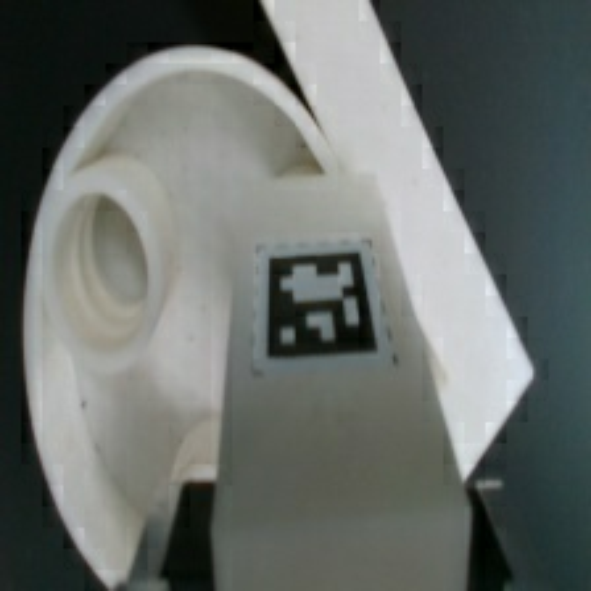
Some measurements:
Q: How far is the spot at pixel (515, 444) from where the picture was taken? A rough figure will do.
A: about 166 mm
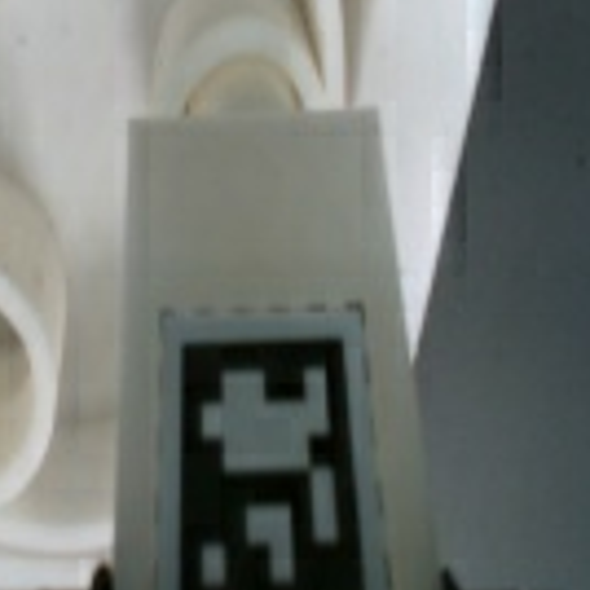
Q: How far is the spot at pixel (556, 94) from where the picture was taken? A rough figure will do.
A: about 162 mm
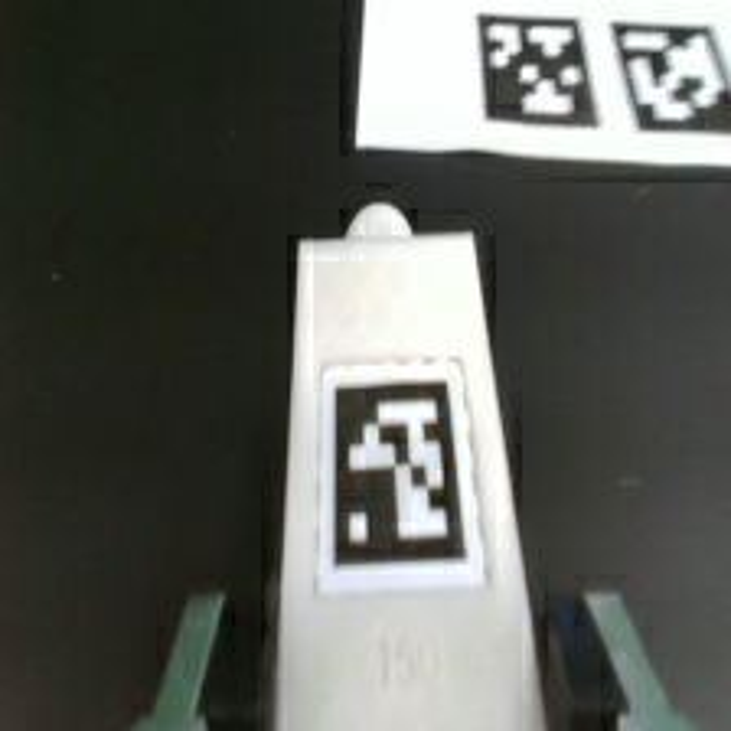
Q: How far is the spot at pixel (363, 115) from where the picture was taken? A rough figure will do.
A: about 214 mm
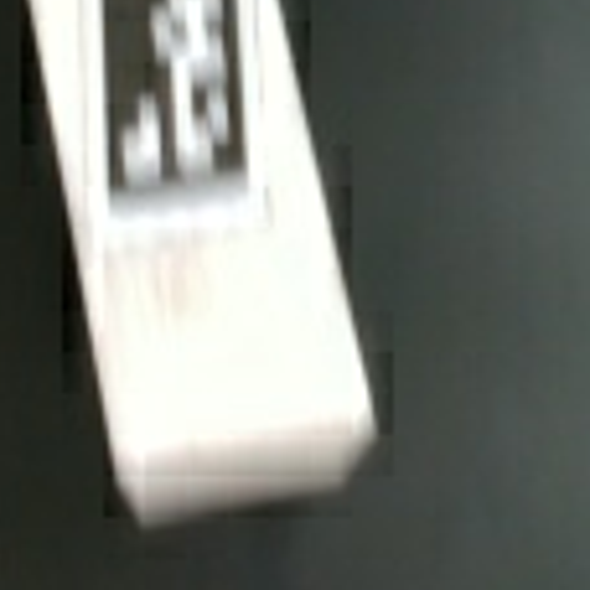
Q: How far is the spot at pixel (49, 473) from where the picture was taken? A rough figure will do.
A: about 141 mm
